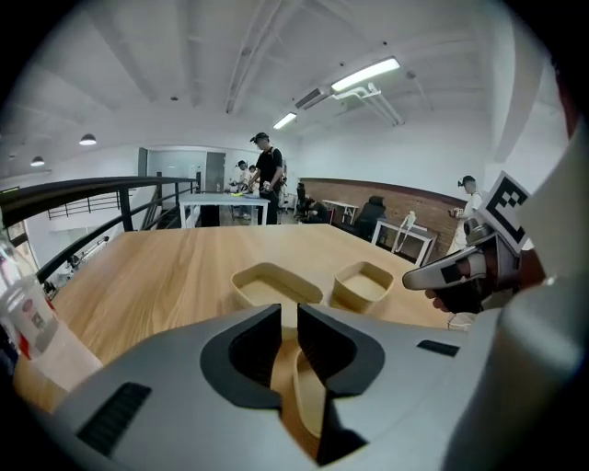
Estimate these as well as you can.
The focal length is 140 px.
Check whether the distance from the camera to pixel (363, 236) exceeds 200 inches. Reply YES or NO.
NO
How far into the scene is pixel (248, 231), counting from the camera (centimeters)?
62.3 centimeters
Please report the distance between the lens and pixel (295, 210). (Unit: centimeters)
488.6 centimeters
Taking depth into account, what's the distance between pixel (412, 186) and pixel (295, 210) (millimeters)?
3556 millimeters
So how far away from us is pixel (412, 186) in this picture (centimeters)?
199.7 centimeters
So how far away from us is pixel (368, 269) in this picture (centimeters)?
37.2 centimeters
